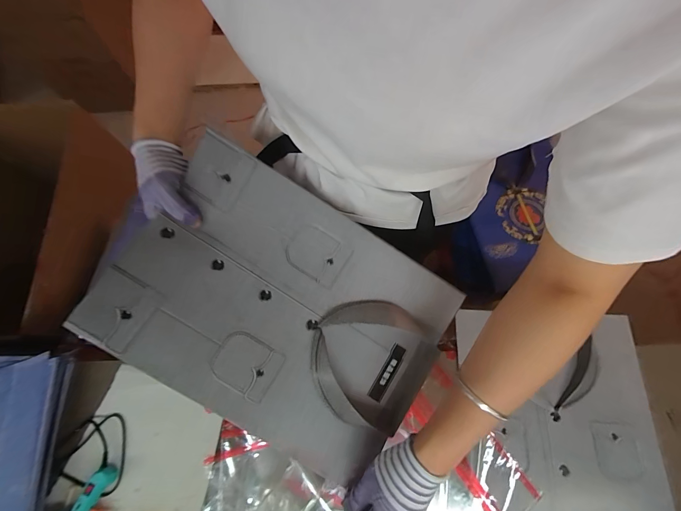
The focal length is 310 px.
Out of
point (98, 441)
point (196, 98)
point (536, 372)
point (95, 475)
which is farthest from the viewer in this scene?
point (98, 441)

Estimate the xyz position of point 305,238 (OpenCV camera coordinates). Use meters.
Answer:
(-0.045, -0.022, 0.393)

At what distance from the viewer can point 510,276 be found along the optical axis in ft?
2.213

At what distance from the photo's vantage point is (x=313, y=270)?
400 millimetres

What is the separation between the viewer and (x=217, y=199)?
14.87 inches

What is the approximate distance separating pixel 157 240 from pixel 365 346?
28.2 cm

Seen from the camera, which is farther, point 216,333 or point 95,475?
point 95,475

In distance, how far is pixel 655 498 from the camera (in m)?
0.433

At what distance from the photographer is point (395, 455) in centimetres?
31.9

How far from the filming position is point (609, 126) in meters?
0.172

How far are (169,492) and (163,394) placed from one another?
139mm

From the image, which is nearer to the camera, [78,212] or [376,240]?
[376,240]

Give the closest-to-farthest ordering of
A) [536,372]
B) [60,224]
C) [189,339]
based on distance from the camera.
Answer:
[536,372], [189,339], [60,224]

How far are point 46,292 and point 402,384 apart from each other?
0.864 m

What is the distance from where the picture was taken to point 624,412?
1.566 feet

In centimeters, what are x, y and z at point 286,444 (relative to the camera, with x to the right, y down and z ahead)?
(-6.3, 22.2, 36.1)

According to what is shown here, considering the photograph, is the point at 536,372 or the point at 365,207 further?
the point at 365,207

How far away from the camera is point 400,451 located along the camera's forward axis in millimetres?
317

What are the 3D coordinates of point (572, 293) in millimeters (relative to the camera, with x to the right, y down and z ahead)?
(201, 33, 265)

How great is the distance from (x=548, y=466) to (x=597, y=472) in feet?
0.221

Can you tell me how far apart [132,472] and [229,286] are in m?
0.355

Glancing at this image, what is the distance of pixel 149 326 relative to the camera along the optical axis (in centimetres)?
34.9

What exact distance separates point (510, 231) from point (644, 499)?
0.490m
